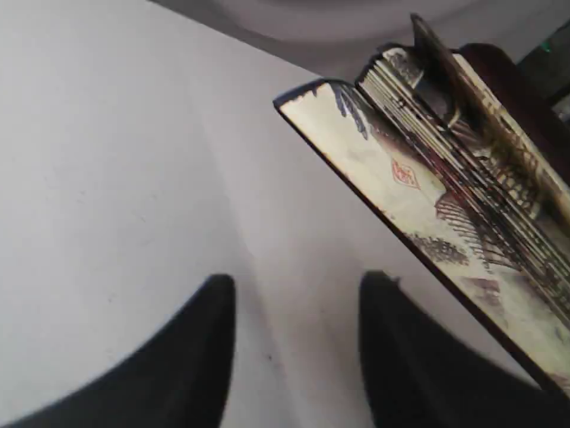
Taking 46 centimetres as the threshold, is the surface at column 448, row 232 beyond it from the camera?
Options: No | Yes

No

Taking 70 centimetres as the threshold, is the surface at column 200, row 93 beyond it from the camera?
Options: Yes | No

No

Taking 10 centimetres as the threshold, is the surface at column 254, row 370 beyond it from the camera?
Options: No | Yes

Yes

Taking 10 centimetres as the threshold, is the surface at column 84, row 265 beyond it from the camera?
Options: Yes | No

Yes

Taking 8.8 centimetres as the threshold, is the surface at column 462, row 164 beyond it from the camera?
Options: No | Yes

Yes

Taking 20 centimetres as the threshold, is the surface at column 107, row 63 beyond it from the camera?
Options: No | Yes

Yes

